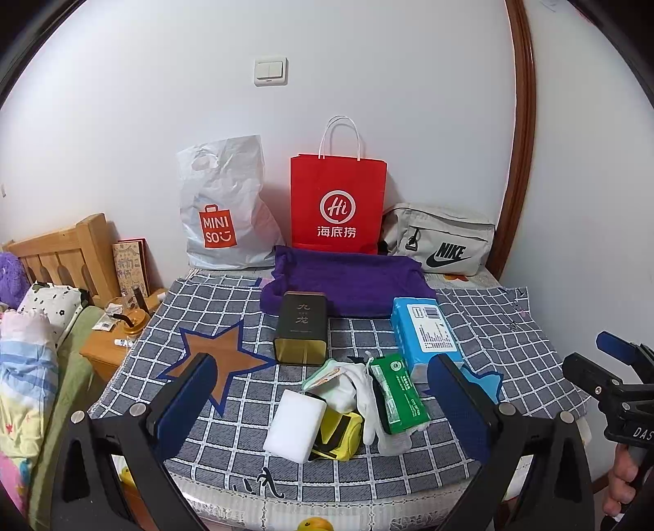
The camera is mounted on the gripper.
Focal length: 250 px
Is point x=220, y=356 nearer than 500 millimetres to the camera or not? Reply YES or NO. -> YES
Is point x=389, y=307 nearer than 300 millimetres to the camera or not? Reply YES or NO. -> NO
Is point x=131, y=177 nearer than 1000 millimetres to the camera or not? Reply YES or NO. -> YES
Is point x=238, y=114 nearer than 300 millimetres to the camera or not? Reply YES or NO. -> NO
